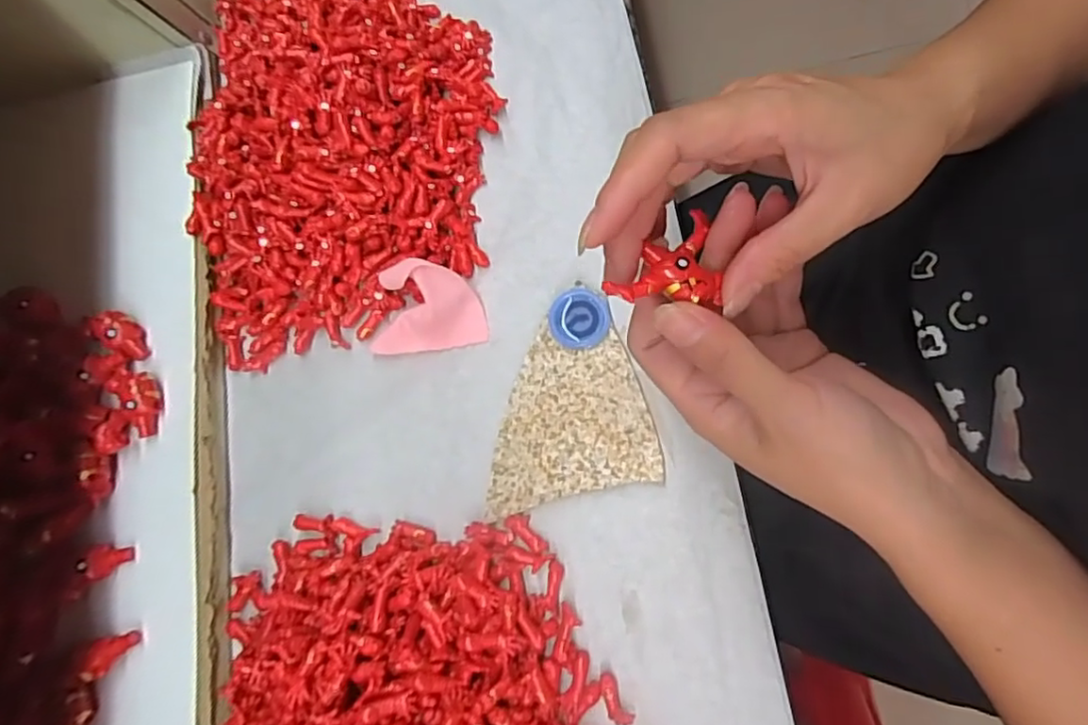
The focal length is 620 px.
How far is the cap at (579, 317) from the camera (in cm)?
31.1
